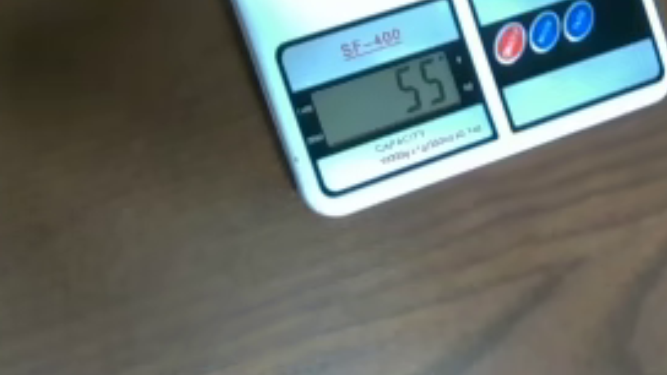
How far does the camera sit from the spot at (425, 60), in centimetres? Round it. Maybe 28 cm.
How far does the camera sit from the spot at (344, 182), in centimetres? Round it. Maybe 27 cm.
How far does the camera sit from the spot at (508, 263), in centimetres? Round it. Maybe 30 cm.
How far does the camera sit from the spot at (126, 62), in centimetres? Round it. Maybe 28 cm.
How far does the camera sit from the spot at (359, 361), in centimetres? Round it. Maybe 28 cm.
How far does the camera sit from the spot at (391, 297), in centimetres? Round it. Maybe 29 cm.
